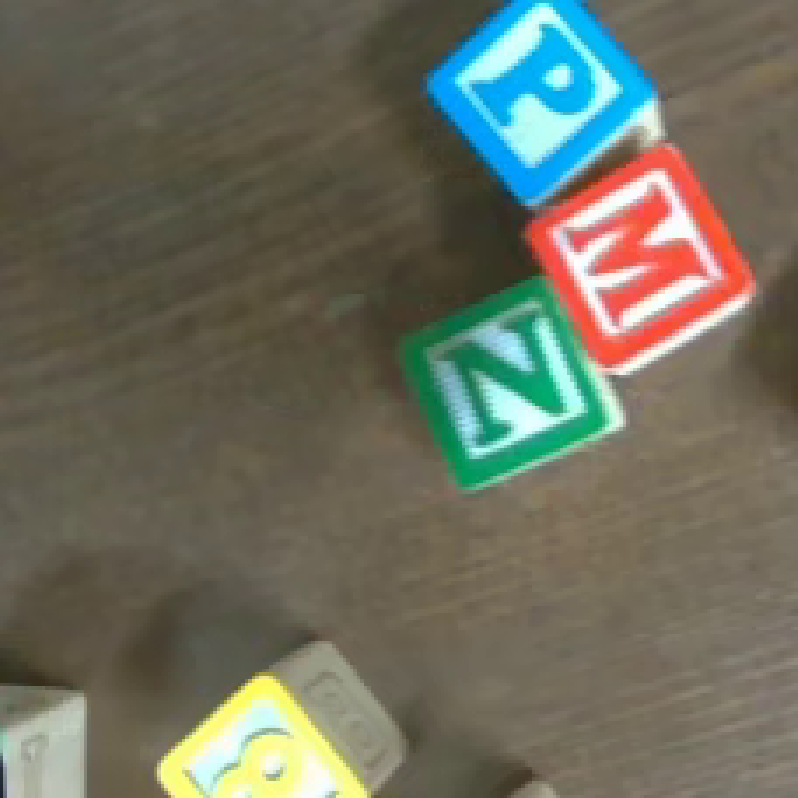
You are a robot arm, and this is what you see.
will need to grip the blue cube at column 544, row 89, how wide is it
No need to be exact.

31 mm

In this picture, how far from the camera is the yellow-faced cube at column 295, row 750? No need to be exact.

206 mm

